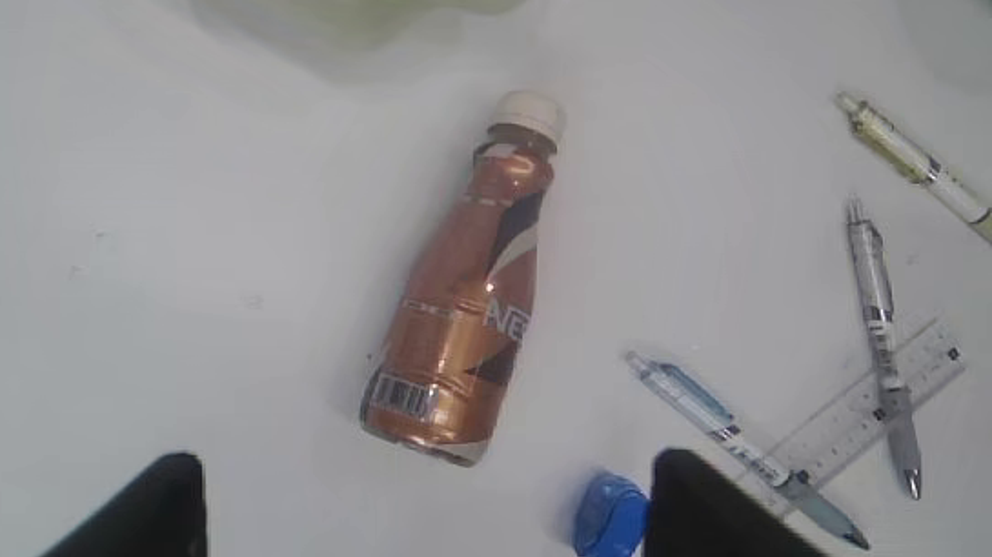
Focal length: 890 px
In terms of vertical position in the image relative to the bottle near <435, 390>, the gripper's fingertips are further down.
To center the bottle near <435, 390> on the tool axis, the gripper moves 1 cm right and 10 cm down.
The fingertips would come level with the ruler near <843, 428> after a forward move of 28 cm.
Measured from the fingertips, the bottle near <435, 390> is 24 cm away.
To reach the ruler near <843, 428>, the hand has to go right.
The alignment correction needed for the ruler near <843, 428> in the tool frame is 20 cm right and 15 cm down.
